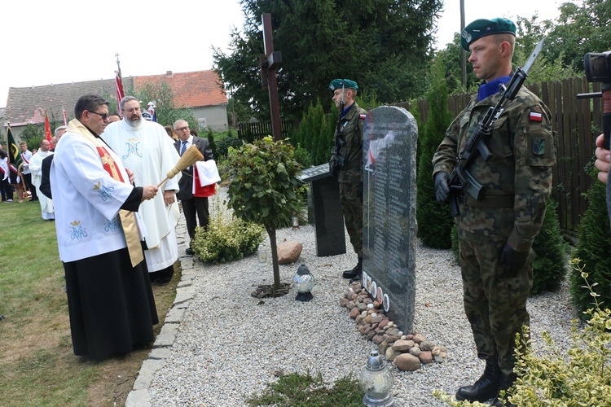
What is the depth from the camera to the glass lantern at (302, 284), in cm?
521.1
